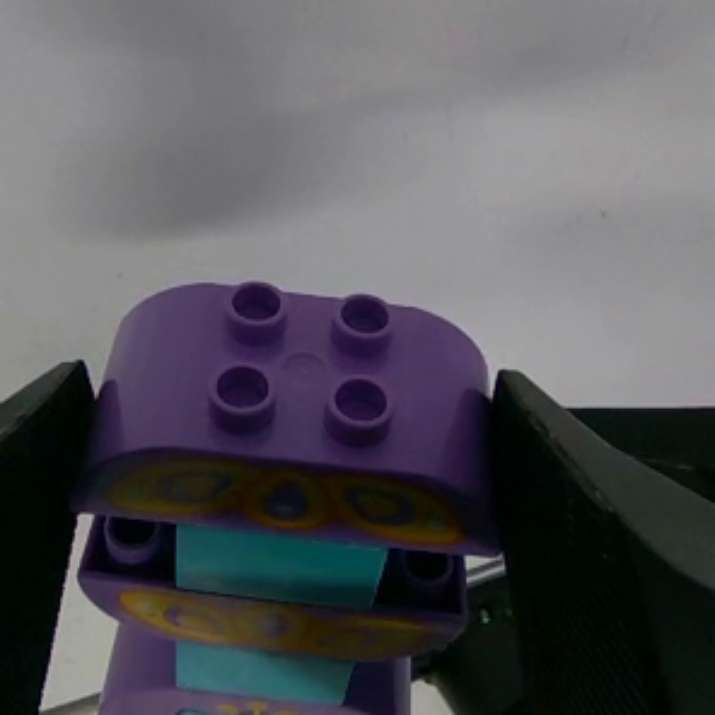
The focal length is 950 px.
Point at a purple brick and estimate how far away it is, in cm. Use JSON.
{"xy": [259, 409], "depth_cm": 11.8}
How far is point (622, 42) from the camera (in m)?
0.343
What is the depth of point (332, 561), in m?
0.138
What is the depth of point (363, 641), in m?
0.153
